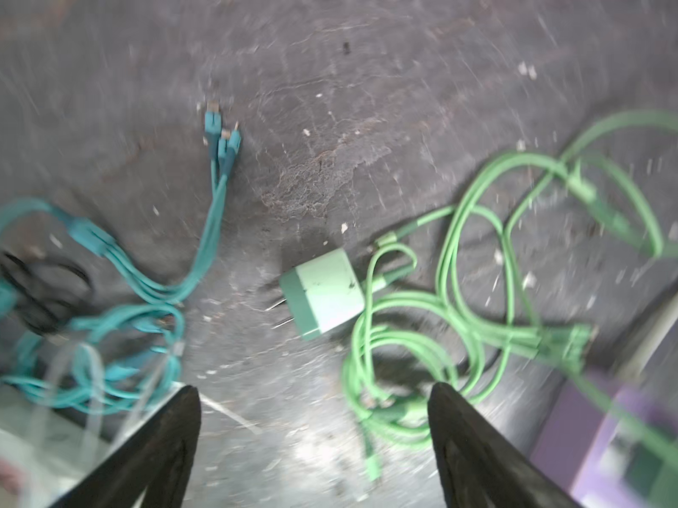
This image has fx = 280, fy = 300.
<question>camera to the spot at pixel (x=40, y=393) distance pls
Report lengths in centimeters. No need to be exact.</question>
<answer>about 17 cm</answer>
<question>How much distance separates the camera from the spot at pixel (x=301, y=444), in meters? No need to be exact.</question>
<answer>about 0.20 m</answer>
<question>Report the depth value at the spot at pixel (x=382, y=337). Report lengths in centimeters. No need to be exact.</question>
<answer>about 19 cm</answer>
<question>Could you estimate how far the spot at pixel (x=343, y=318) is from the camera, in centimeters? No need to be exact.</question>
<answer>about 18 cm</answer>
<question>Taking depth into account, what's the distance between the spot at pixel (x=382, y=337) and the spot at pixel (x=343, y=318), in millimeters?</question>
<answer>about 33 mm</answer>
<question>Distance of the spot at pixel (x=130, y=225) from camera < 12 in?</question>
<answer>yes</answer>
